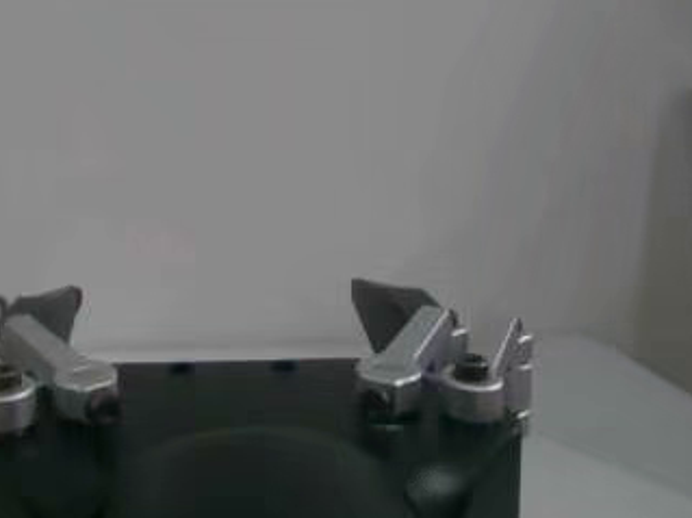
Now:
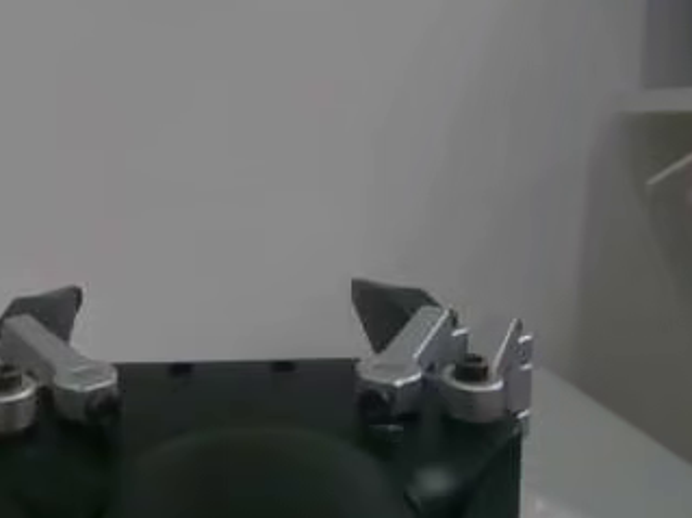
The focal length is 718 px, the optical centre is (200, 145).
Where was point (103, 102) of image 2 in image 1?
[167, 91]
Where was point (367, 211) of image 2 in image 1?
[426, 192]
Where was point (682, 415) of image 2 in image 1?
out of view
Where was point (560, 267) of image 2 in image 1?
[621, 246]
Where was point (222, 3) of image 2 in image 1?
out of view
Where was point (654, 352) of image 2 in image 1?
out of view
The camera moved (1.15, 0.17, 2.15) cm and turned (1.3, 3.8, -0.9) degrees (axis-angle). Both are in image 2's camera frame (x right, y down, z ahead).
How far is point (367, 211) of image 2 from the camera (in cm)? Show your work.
In image 1: (426, 192)
Lens distortion: small
Corrected for the turn = (426, 192) rotated by (-1.3, -3.8, 0.9) degrees = (374, 210)
Shift in x = 374 - 367 = 7 px, too small to triangulate
Depth ≈ 57.4 cm
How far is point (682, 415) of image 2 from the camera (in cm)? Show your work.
In image 1: out of view, so can't triangulate
Depth ≈ 60.6 cm
